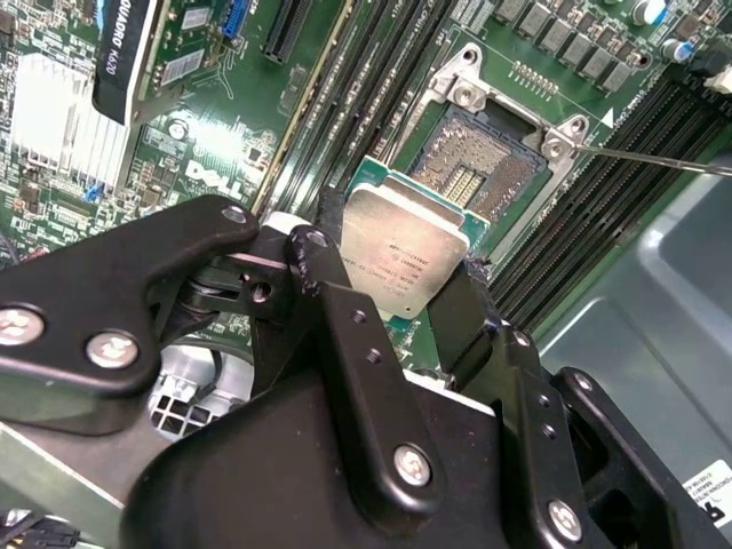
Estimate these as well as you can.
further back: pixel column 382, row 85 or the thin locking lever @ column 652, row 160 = Pixel column 382, row 85.
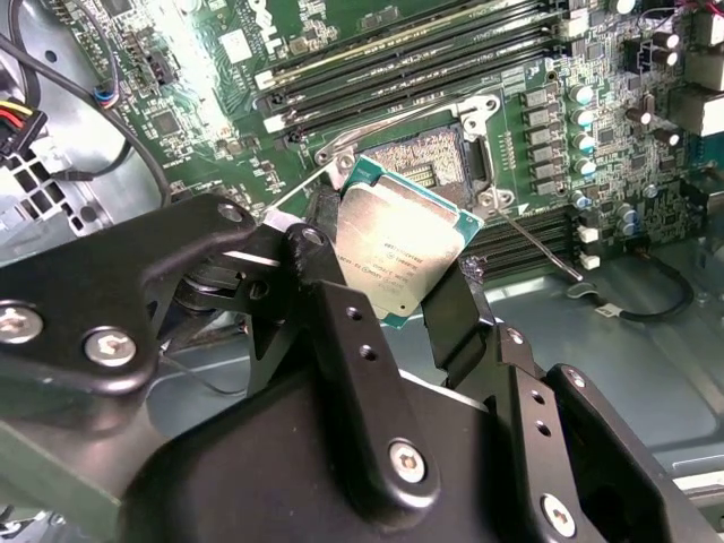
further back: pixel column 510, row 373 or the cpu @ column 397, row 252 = The cpu @ column 397, row 252.
